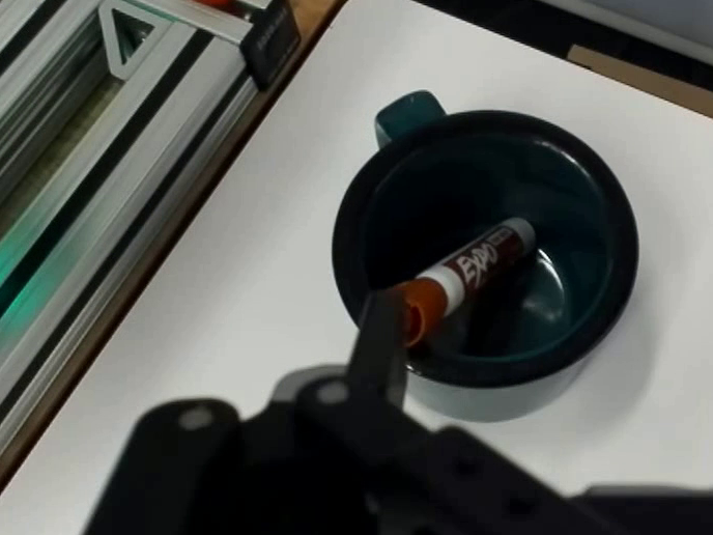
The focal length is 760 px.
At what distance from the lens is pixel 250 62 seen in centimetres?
37.1

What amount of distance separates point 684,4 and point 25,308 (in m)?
1.034

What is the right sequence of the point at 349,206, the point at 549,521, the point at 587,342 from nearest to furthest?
the point at 549,521 < the point at 587,342 < the point at 349,206

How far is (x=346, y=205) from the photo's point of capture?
26.6cm

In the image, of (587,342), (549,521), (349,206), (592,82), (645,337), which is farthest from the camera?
(592,82)

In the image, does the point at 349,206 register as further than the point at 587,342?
Yes

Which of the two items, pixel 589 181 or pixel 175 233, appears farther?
pixel 175 233

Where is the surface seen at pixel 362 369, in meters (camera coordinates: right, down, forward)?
(0.001, 0.017, 0.127)

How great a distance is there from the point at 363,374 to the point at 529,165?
0.568ft

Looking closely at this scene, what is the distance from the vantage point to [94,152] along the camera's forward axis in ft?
1.143

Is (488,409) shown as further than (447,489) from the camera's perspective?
Yes

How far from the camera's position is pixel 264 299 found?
35.4 centimetres

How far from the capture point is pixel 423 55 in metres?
0.389

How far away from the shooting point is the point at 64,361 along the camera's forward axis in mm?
351

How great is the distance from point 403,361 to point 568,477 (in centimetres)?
18.8

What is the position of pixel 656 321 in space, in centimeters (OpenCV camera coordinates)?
(13.2, 2.4, 32.2)

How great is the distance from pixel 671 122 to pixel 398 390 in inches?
10.88

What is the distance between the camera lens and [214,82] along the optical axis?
0.357 m

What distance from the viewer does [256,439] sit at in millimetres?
117

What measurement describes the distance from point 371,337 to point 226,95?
258 millimetres

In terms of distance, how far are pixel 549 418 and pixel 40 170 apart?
268 millimetres

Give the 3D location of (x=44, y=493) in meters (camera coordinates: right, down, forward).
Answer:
(-0.125, 0.092, 0.337)

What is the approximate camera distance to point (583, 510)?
8.1cm
